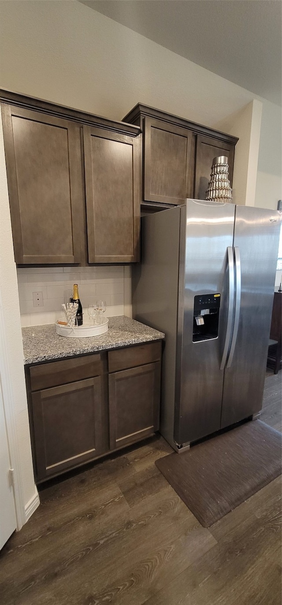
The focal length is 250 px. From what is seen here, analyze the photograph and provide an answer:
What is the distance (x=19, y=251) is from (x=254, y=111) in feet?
8.23

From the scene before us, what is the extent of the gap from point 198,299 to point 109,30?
213 cm

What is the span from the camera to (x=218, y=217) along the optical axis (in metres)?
1.60

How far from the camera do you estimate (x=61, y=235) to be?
5.25 feet

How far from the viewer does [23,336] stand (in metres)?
1.71

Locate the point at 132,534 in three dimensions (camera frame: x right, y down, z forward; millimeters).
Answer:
(-44, 1248, 1334)

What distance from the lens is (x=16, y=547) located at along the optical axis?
4.13 feet

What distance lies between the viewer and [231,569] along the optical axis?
1.19 m

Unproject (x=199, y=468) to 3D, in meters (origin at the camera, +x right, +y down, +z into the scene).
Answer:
(0.41, 1.17, 1.74)

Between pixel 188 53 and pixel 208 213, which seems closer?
pixel 208 213

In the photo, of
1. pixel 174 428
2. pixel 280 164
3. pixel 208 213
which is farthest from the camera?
pixel 280 164

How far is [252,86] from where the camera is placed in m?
2.49

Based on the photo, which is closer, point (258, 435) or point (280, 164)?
point (258, 435)

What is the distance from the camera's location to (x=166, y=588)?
1.12 metres

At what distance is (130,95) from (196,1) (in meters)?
0.69

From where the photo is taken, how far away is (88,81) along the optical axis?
1.87 meters

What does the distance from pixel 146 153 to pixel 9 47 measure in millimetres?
1049

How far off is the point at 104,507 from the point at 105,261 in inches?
61.0

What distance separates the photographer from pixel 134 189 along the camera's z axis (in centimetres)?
181

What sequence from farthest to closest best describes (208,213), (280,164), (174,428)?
1. (280,164)
2. (174,428)
3. (208,213)

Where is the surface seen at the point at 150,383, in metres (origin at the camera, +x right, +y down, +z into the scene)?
(0.07, 0.60, 1.85)

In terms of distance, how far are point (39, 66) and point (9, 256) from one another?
149 cm
